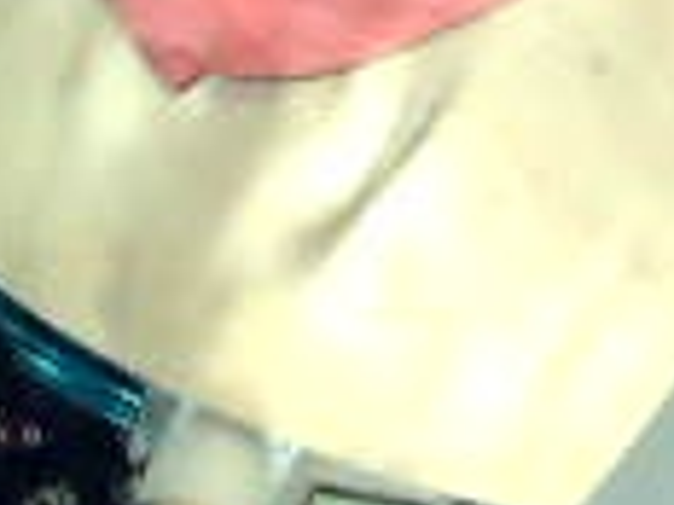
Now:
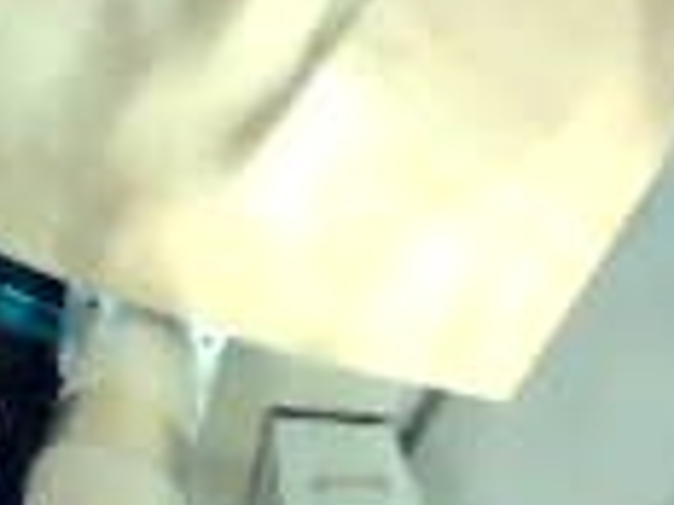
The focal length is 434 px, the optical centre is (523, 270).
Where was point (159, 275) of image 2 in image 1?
[246, 390]
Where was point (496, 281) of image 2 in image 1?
[569, 409]
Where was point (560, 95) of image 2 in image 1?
[643, 234]
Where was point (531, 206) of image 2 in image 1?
[608, 339]
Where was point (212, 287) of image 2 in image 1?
[295, 404]
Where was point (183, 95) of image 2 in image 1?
[281, 224]
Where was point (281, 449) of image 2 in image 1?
out of view
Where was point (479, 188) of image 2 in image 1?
[560, 323]
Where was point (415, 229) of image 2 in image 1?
[496, 361]
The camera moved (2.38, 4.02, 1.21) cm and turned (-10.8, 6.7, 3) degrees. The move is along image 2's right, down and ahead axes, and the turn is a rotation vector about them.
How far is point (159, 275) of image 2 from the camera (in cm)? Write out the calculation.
Match in image 1: (246, 390)
Lens distortion: too large to triangulate
Estimated depth ≈ 24.1 cm
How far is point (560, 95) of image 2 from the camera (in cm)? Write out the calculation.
Match in image 1: (643, 234)
Lens distortion: too large to triangulate
Estimated depth ≈ 32.9 cm
